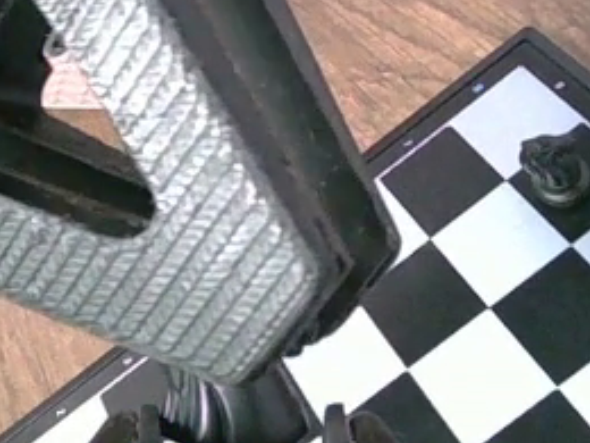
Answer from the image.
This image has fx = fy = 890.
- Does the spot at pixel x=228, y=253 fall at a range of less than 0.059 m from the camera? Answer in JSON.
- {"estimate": false}
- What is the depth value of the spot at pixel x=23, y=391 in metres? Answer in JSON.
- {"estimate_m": 0.359}
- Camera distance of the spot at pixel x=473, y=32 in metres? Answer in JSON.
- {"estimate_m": 0.352}
